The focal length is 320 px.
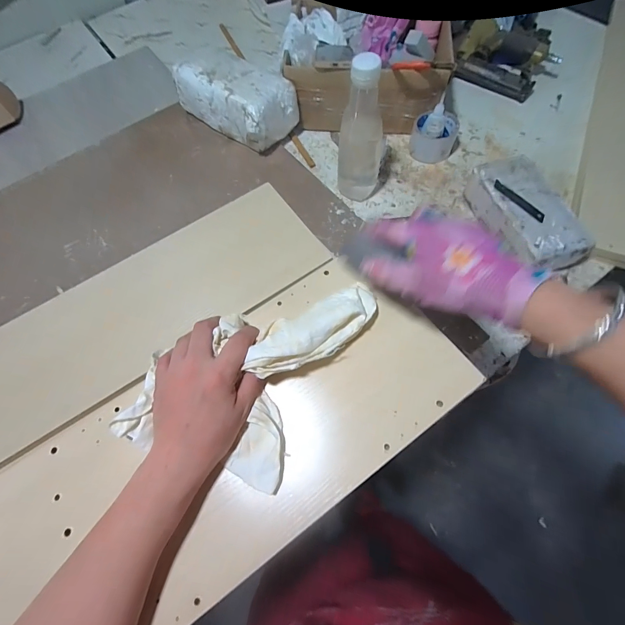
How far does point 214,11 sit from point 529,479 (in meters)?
1.87

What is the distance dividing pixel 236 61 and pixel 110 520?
769 mm

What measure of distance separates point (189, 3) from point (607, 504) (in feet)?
6.45

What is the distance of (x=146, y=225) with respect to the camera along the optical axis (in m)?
0.61

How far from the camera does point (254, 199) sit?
55.6 cm

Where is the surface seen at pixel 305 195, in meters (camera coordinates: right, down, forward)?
(-0.014, -0.228, 0.622)

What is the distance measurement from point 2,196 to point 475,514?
64.73 inches

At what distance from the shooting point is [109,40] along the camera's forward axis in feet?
2.92

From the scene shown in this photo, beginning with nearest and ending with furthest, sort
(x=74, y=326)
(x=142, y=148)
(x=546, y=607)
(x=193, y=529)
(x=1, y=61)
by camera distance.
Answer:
(x=193, y=529) < (x=74, y=326) < (x=142, y=148) < (x=1, y=61) < (x=546, y=607)

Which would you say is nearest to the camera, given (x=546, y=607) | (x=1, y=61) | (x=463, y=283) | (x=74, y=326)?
(x=463, y=283)

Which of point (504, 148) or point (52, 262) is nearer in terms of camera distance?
point (52, 262)

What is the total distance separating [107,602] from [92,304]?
39.3cm

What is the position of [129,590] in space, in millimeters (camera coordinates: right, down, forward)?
(-129, 196, 225)

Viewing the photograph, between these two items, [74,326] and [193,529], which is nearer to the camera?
[193,529]

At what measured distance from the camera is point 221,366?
278 millimetres

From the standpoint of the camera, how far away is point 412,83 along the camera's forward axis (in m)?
0.60

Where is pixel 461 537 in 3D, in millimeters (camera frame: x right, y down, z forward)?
(522, 787, 1115)

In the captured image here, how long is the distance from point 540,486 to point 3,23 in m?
2.20

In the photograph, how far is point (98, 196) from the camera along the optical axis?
622 mm

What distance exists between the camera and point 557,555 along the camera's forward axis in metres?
1.02

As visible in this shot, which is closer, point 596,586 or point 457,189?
point 457,189

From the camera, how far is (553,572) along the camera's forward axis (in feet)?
3.32

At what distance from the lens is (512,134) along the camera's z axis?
0.68 m
